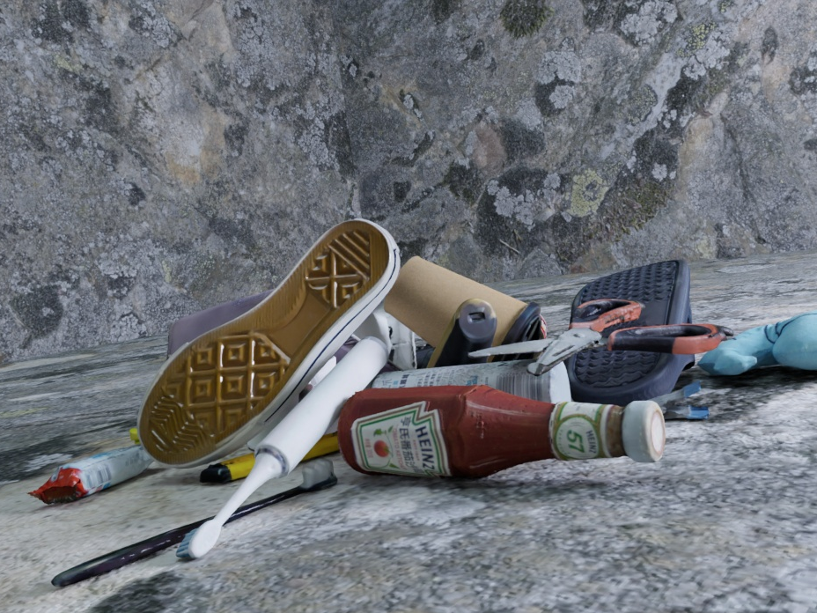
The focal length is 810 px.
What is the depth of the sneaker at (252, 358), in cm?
62.4
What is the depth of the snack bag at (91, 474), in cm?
60.6
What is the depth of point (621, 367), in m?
0.68
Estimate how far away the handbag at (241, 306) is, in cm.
78.9
